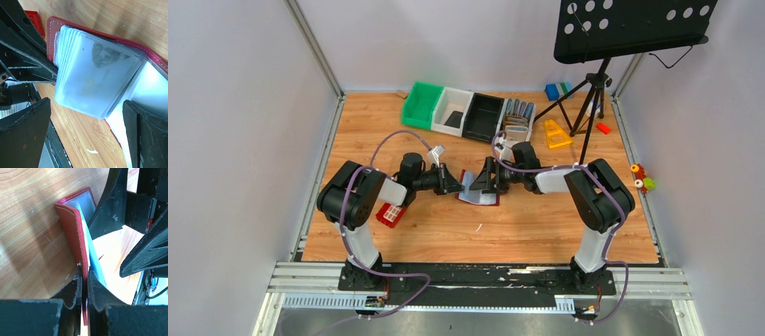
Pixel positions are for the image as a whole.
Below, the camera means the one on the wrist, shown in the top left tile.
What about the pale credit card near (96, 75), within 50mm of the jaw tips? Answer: yes
